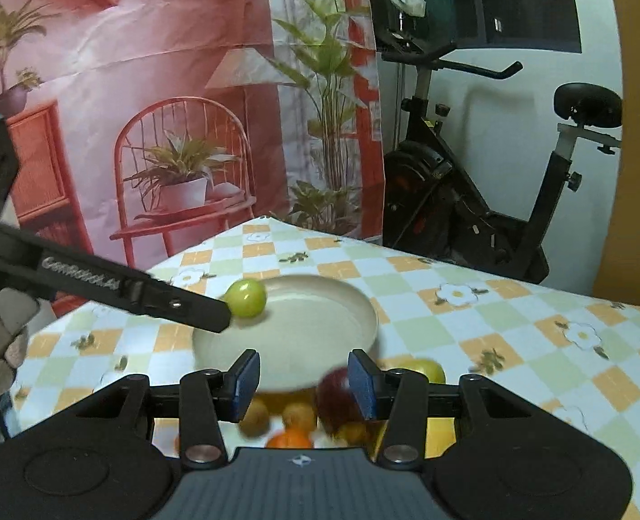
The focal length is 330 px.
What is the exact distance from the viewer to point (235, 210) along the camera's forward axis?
99.6cm

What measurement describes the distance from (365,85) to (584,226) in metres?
0.89

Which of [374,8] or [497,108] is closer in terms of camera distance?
[497,108]

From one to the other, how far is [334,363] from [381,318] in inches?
3.79

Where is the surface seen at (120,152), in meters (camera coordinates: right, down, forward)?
(-0.527, -0.296, 0.757)

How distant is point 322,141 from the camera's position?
105.3cm

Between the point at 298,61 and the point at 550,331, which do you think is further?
the point at 298,61

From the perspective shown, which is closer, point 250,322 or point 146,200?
point 250,322

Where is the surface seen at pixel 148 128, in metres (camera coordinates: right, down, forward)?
(-0.453, -0.360, 0.774)

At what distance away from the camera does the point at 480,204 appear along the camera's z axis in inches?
37.74

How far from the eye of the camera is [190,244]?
0.96m

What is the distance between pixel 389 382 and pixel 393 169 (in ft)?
4.12

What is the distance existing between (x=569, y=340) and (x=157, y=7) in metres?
1.11

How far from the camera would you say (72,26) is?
0.54 m

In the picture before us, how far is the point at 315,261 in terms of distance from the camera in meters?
0.51

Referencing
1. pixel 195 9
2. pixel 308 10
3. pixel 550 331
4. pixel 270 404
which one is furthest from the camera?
pixel 308 10

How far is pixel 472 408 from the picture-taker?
69 millimetres

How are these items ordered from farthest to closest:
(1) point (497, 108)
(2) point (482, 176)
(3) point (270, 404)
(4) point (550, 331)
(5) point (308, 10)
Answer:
(2) point (482, 176), (1) point (497, 108), (5) point (308, 10), (4) point (550, 331), (3) point (270, 404)

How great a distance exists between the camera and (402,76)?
4.627 feet

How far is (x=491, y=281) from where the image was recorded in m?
0.43

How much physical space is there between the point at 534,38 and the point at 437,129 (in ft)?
1.98

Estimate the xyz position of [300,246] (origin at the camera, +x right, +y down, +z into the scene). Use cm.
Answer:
(-3.3, -2.2, 56.2)

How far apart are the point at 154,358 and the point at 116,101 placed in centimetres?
73.7
